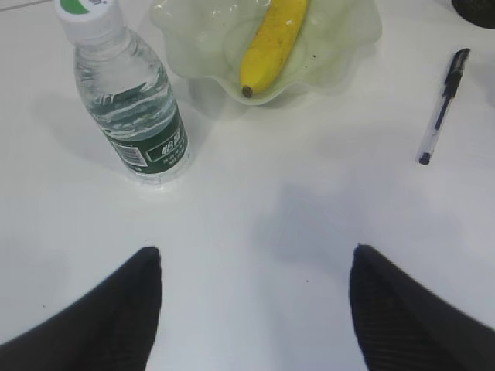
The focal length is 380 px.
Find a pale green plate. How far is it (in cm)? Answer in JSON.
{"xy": [209, 34], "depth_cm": 41.8}
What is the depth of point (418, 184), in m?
0.343
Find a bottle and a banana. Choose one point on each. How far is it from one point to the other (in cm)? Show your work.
Bottle: pixel (122, 84), depth ≈ 23.3 cm
Banana: pixel (267, 54), depth ≈ 36.1 cm
Offset across the image ≈ 11.1 cm
Depth offset = 36.1 - 23.3 = 12.8 cm
Distance = √(offset across the image² + depth offset²) = √(11.1² + 12.8²) = 16.9 cm
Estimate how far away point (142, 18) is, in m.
0.439
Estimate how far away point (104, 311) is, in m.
0.081
